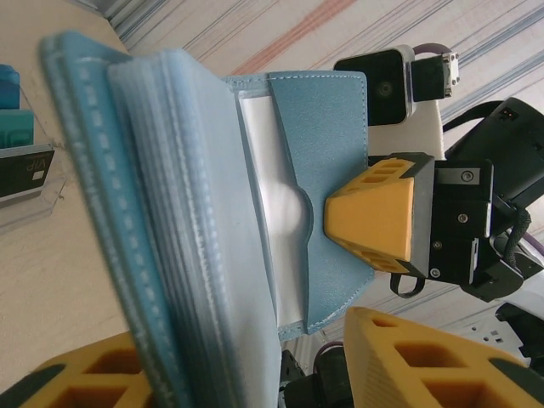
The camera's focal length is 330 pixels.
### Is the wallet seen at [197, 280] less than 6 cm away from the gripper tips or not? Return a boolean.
True

